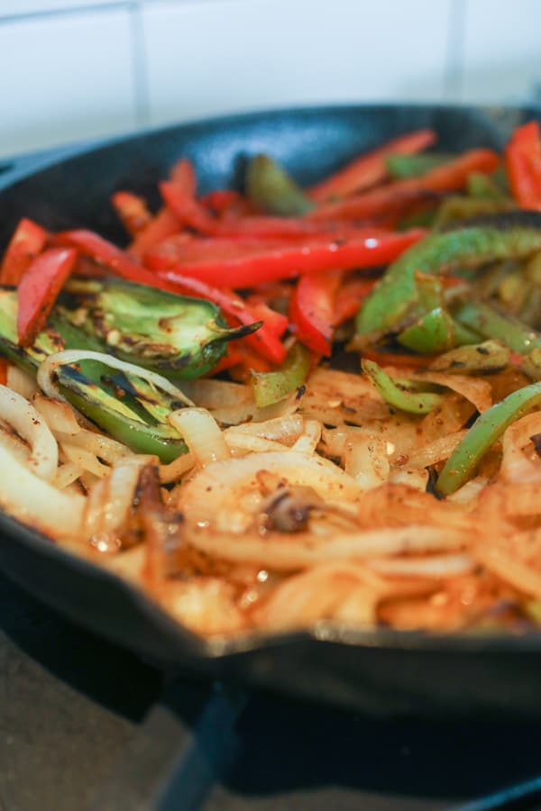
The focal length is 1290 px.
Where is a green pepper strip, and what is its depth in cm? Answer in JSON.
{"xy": [399, 391], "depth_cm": 35.0}
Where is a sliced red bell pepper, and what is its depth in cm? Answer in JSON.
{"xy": [283, 258], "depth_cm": 39.9}
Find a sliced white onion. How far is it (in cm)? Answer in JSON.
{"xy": [105, 360], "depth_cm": 35.0}
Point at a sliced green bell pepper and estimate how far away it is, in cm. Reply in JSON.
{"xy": [281, 378], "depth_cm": 36.0}
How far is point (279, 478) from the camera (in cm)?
31.5
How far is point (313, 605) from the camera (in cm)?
27.5
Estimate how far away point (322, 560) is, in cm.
28.3
